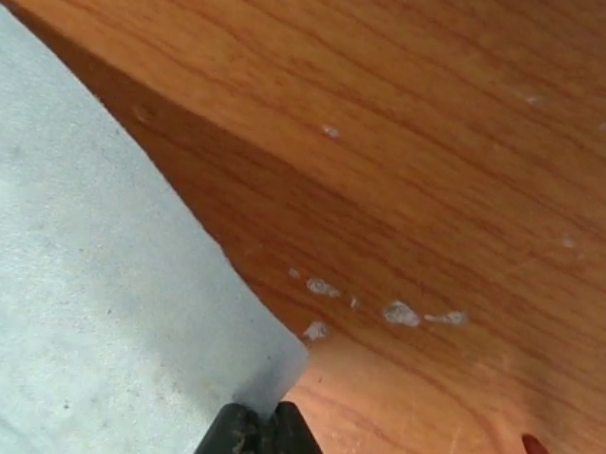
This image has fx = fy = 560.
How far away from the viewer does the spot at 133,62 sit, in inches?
~3.9 inches

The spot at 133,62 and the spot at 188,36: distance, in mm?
~11 millimeters

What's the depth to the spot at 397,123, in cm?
~10.1 centimeters

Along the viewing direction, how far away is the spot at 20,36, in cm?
~9.4 centimeters

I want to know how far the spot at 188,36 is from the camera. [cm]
~9.8 centimeters

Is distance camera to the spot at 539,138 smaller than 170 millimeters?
yes

